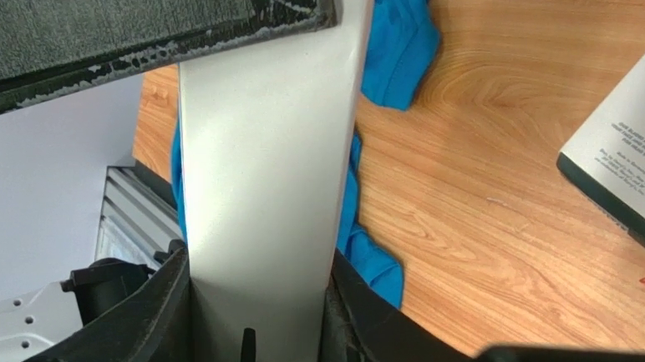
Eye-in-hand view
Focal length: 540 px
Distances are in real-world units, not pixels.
The point at x=38, y=333 lies at a distance from the point at x=25, y=55 of about 35.6 centimetres.
The range from the camera to the point at x=227, y=349 is 11.8 centimetres.
The point at x=38, y=333 lies at roughly 37.6 centimetres from the camera.
From the viewpoint of this photo, the point at x=25, y=55 is 8.8 centimetres away.
Between the point at x=227, y=349 and the point at x=519, y=6, the distance is 27.1 centimetres.
The point at x=138, y=105 and the point at x=328, y=166 are 66.2 centimetres apart.
